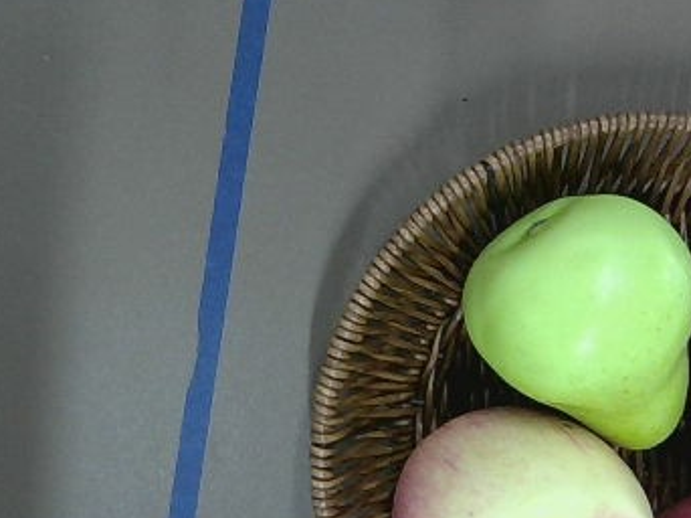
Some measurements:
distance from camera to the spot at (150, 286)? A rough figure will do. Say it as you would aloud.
Thirty-four centimetres.
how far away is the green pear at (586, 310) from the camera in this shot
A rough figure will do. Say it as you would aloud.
Twenty-nine centimetres.
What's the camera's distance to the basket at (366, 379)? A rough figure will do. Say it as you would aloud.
Thirty-three centimetres.
